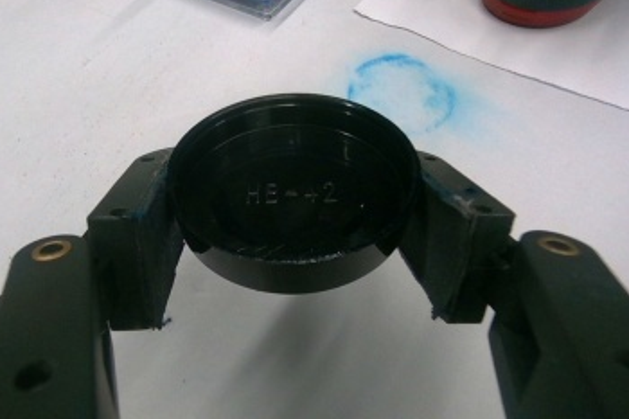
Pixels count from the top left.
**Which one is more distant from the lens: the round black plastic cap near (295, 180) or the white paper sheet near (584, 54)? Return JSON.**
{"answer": "white paper sheet"}

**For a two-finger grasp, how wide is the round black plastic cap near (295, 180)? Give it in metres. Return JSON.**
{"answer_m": 0.057}

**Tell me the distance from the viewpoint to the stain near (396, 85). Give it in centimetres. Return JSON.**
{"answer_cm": 17.5}

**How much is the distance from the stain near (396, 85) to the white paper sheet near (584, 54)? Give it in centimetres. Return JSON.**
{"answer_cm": 8.1}

